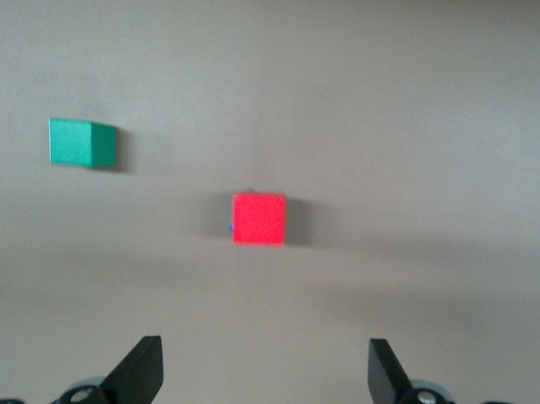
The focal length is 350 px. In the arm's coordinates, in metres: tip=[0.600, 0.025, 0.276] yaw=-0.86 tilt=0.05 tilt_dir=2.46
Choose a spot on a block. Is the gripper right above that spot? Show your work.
Block: at (83, 142)
Where the gripper would land: (293, 238)
Error right in the image ≈ -0.232 m
Error up in the image ≈ 0.118 m
Image right, in the arm's axes = (cos(yaw), sin(yaw)) = (cos(-0.86), sin(-0.86)) = (0.652, -0.758)
Image up, in the arm's axes = (-sin(yaw), cos(yaw)) = (0.758, 0.652)
Move = error right * image right + error up * image up = -0.232 * (0.652, -0.758) + 0.118 * (0.758, 0.652) = (-0.062, 0.253) m
Target = tip + move = (0.600, 0.025) + (-0.062, 0.253) = (0.538, 0.278) m
Length of the move = sqrt((-0.062)^2 + 0.253^2) = 0.260 m
Lined up (within 0.02 m)? 0.260 >= 0.02, so no
